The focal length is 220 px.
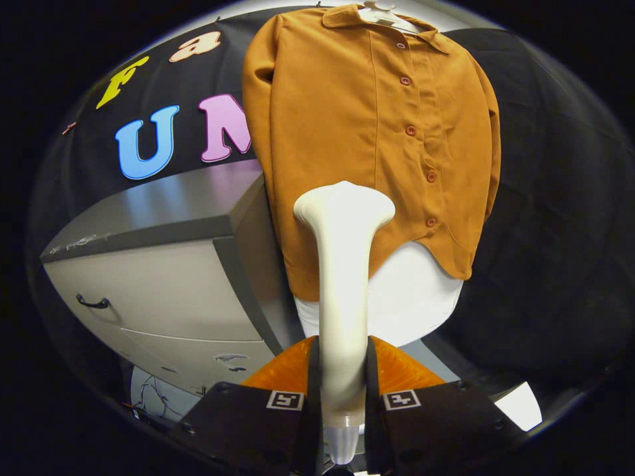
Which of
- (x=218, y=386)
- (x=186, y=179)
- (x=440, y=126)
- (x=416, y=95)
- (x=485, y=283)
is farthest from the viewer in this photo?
(x=485, y=283)

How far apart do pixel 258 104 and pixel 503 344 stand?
113.4 centimetres

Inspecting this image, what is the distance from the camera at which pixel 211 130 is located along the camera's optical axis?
660 millimetres

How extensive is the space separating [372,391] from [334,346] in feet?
0.15

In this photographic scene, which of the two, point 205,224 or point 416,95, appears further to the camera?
point 416,95

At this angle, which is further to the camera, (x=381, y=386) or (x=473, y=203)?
(x=473, y=203)

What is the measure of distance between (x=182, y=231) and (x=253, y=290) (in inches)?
3.81

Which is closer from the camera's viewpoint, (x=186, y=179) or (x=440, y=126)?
(x=440, y=126)

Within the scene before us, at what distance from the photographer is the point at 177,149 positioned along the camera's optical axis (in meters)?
0.65

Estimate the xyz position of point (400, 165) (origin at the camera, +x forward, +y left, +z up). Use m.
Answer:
(0.282, -0.117, 0.123)

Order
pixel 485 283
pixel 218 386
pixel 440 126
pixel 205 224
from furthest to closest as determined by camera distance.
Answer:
pixel 485 283, pixel 440 126, pixel 205 224, pixel 218 386

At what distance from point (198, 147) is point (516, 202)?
119.6 cm

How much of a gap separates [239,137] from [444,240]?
79.1 centimetres

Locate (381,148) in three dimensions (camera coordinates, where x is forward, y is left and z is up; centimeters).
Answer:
(26.9, -8.6, 14.5)

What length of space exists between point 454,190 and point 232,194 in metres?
0.34

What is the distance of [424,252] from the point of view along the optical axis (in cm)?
35.6

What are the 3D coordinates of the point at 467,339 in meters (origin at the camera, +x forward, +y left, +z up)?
(0.750, -0.710, -0.565)

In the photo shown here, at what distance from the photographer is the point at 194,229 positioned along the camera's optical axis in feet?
0.54

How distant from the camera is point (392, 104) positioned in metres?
0.24

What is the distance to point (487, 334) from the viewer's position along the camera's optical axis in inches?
24.88

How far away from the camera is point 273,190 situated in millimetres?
282

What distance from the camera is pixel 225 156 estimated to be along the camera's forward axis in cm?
73.3

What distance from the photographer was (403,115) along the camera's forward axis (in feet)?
0.81
